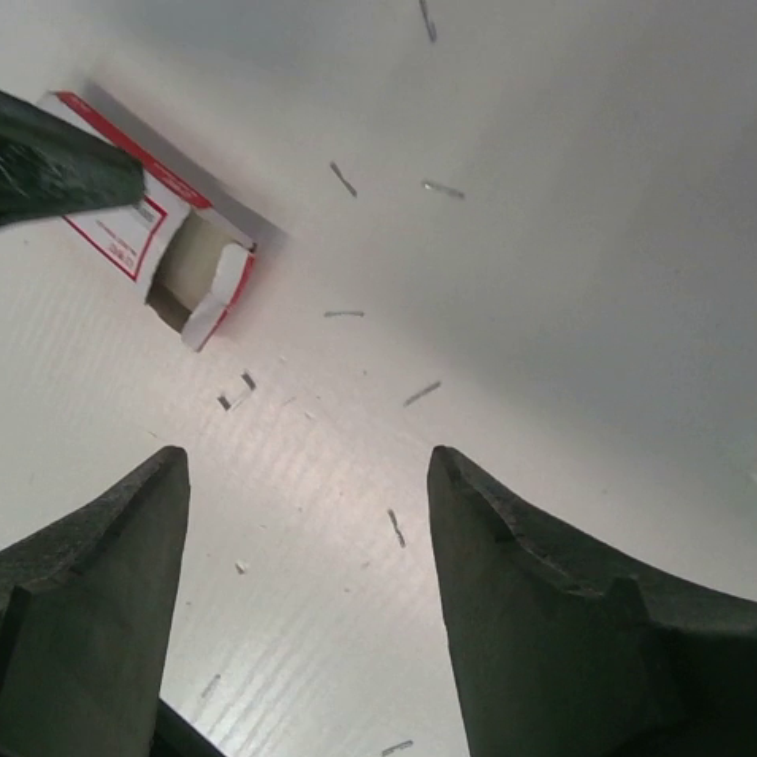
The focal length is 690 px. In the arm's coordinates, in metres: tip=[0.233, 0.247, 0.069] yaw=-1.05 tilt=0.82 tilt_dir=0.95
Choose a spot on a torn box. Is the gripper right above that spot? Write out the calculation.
Torn box: pixel (176, 242)
Going straight down, the gripper lands at: (393, 407)
Offset right in the image ≈ -0.072 m
Offset up in the image ≈ 0.051 m
Image right, in the arm's axes = (cos(yaw), sin(yaw)) = (cos(-1.05), sin(-1.05)) = (0.498, -0.867)
Image up, in the arm's axes = (-sin(yaw), cos(yaw)) = (0.867, 0.498)
Move = offset right × image right + offset up × image up = -0.072 × (0.498, -0.867) + 0.051 × (0.867, 0.498) = (0.008, 0.088) m
Goal = tip + move = (0.233, 0.247) + (0.008, 0.088) = (0.241, 0.335) m
Distance to move = √(0.008² + 0.088²) = 0.088 m
Lined up (within 0.02 m)? 0.088 ≥ 0.02, so no
